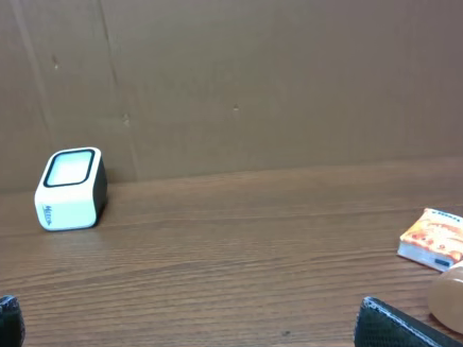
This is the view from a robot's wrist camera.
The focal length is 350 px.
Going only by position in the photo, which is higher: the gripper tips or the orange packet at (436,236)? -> In the photo, the orange packet at (436,236) appears higher than the gripper tips.
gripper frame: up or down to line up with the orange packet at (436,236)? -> Move the gripper down.
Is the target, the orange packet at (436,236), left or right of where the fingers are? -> Hmm, right.
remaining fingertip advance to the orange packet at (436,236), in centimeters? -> 23.0 centimeters ahead.
